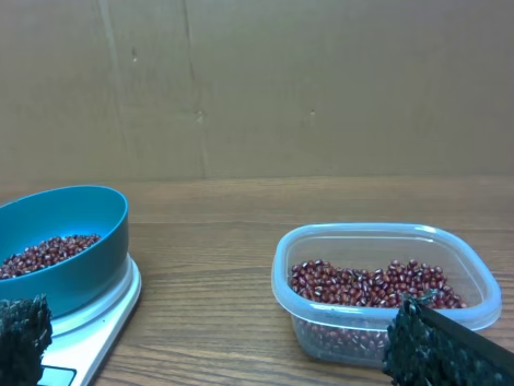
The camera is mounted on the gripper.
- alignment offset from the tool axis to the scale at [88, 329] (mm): 122 to the left, 175 down
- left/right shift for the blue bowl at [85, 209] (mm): 163 to the left
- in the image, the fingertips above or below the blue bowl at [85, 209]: below
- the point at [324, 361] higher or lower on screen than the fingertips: lower
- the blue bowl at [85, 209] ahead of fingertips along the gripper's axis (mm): 290
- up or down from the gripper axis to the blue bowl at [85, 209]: down
